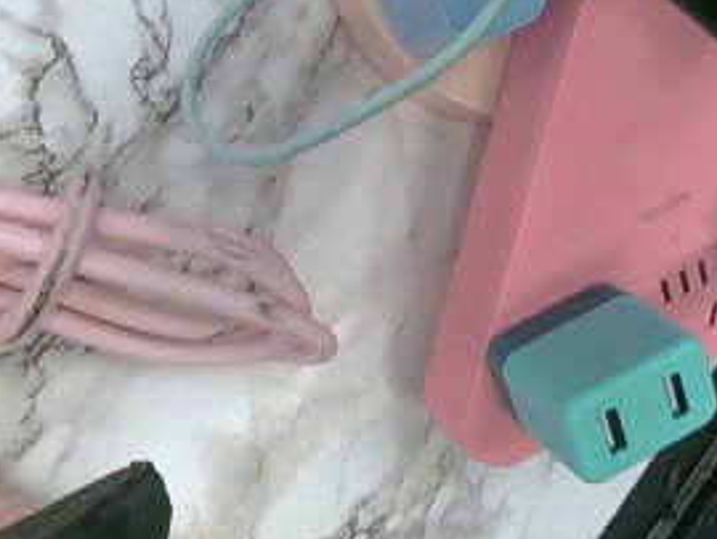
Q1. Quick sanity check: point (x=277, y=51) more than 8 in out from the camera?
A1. yes

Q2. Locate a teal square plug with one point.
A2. (x=601, y=391)

